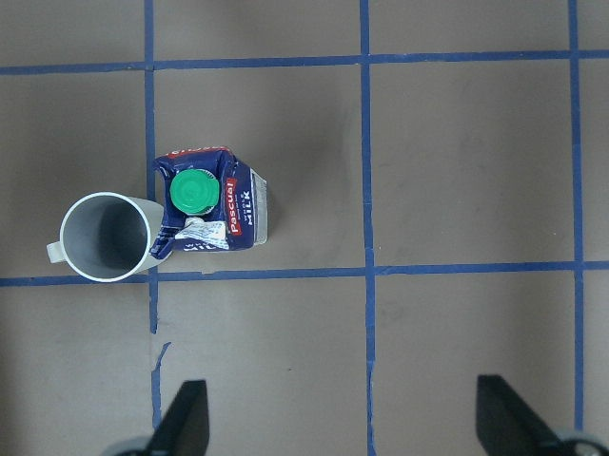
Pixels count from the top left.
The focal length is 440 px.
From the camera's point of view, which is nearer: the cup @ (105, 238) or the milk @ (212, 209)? The milk.
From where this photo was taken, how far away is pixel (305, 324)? ~19.8 in.
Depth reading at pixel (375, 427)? ~19.9 in.
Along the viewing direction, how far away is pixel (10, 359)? ~19.8 in.
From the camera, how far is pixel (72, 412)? ~19.9 in.
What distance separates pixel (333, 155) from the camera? ~19.6 in.
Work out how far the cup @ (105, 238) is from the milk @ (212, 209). ~9.1 in.
